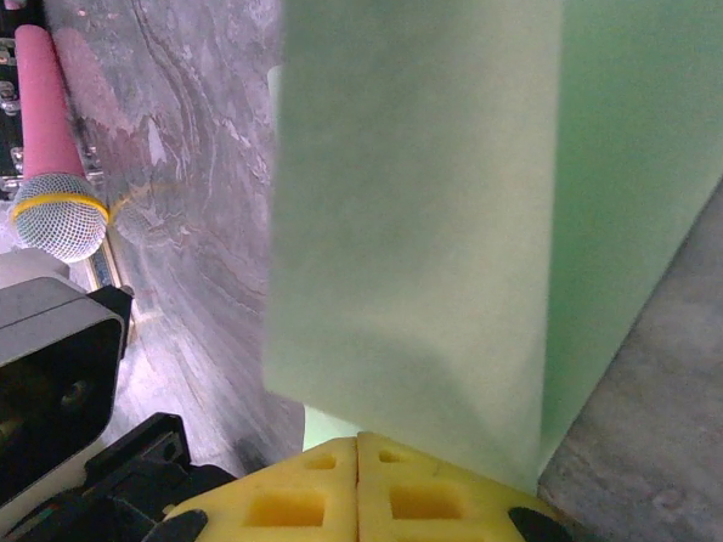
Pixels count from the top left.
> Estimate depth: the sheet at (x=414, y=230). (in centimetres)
7.5 centimetres
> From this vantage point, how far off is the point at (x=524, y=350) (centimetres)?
6.3 centimetres
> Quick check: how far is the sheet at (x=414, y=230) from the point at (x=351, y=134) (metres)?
0.022 metres
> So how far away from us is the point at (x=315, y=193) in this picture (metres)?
0.096 metres
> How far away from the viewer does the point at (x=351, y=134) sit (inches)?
3.3 inches
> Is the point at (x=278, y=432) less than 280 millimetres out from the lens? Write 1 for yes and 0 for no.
1
